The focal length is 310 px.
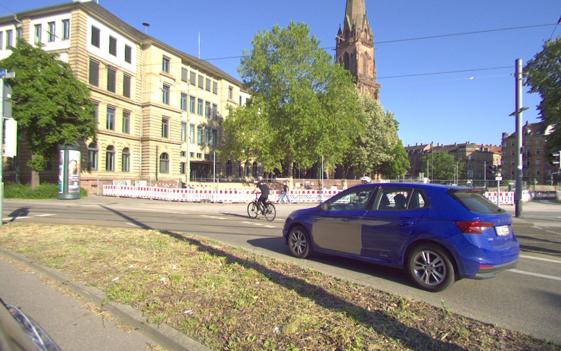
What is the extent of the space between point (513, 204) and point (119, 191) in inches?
1229

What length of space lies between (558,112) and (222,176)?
150ft

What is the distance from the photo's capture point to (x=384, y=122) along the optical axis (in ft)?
156

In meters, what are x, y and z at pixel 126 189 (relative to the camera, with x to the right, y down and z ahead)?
(-14.19, 1.28, 28.98)

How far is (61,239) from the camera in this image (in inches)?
288

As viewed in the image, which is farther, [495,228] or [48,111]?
[48,111]

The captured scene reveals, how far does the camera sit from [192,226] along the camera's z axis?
10943mm

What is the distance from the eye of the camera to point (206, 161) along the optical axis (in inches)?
2032

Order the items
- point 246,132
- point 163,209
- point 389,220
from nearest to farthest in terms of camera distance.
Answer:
point 389,220, point 163,209, point 246,132

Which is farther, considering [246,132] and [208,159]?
[208,159]

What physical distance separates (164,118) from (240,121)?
14005mm

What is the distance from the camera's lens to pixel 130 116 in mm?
40438

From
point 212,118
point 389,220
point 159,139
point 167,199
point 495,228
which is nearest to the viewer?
point 495,228

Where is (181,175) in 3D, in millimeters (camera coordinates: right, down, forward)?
(-14755, -52, 46807)

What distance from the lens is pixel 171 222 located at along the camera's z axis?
11.8 metres

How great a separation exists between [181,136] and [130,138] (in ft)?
27.2

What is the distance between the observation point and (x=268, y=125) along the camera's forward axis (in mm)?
37617

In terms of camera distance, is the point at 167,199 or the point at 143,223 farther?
the point at 167,199

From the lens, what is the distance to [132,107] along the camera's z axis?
4052 cm

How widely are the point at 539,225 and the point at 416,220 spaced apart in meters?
1.33

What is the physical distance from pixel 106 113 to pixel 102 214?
2604 cm

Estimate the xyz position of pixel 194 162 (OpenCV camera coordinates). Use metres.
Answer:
(-12.83, -1.93, 46.64)

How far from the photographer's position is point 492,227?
3615 millimetres
